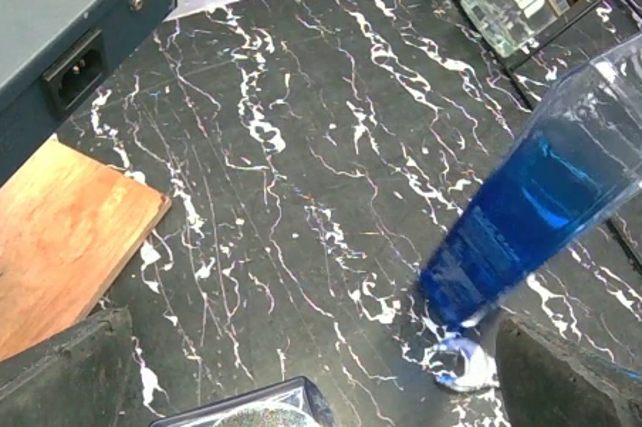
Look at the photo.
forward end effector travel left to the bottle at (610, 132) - 0.132 metres
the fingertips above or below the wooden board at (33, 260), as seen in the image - below
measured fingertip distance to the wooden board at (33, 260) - 0.400 metres
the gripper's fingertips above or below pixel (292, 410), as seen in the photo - above
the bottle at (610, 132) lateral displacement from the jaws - 0.130 metres right
